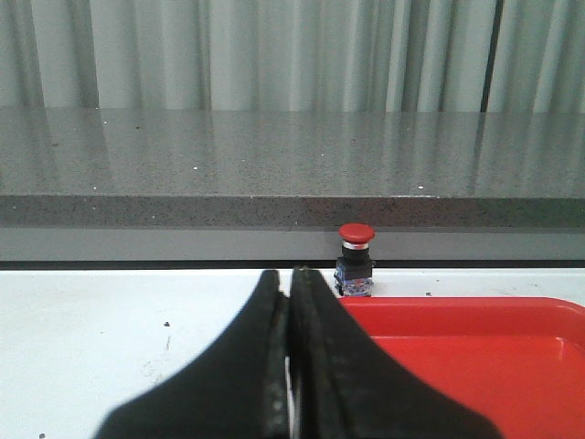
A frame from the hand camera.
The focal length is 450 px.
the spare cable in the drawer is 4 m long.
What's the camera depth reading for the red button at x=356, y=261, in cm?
47.3 centimeters
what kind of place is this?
it looks like an indoor workspace with a white tabletop and a grey curtain at the back.
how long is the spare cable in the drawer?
4 m
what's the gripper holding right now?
nothing that i can see
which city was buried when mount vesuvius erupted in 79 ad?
pompeii was buried by that eruption, along with nearby towns like herculaneum.
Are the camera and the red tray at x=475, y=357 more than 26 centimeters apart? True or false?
true
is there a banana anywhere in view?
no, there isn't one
